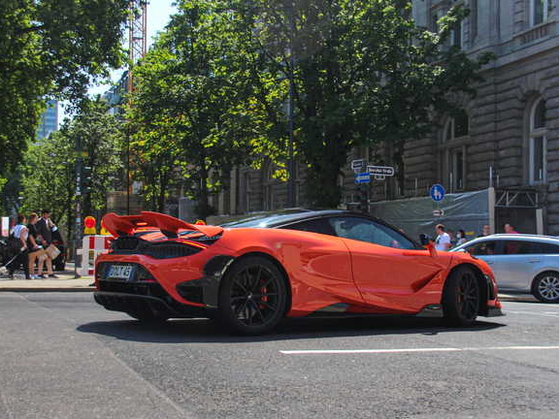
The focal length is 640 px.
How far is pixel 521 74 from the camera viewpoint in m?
24.1

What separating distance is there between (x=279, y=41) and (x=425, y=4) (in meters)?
8.72

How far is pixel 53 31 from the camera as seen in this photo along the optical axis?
2322cm

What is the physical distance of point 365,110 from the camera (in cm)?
2242

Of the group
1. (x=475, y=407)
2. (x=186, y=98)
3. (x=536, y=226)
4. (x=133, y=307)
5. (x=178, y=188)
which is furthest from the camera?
(x=178, y=188)

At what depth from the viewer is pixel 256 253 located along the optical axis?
575cm

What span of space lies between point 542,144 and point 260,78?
11.1m

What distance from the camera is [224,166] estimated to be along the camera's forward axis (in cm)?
3405

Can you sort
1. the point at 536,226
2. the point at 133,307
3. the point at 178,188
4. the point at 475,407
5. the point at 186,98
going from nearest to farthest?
the point at 475,407, the point at 133,307, the point at 536,226, the point at 186,98, the point at 178,188

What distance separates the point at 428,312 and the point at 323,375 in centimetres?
296

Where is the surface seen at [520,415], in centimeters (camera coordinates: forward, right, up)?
(336, 128, -109)

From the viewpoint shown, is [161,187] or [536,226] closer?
[536,226]

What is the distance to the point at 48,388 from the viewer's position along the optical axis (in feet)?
12.0

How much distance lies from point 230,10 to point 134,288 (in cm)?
2166

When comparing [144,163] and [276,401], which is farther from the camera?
[144,163]

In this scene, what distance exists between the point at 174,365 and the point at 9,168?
31.3 metres

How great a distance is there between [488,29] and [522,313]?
18.9 meters

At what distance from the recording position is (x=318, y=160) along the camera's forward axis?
24.4 metres

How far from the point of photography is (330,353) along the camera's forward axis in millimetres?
4998

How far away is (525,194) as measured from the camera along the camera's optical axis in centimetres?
2321

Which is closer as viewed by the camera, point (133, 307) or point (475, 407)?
point (475, 407)

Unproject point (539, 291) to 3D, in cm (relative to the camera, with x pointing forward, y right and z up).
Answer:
(1490, 610, -193)

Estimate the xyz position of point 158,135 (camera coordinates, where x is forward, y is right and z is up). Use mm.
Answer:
(37123, -7005, 4305)
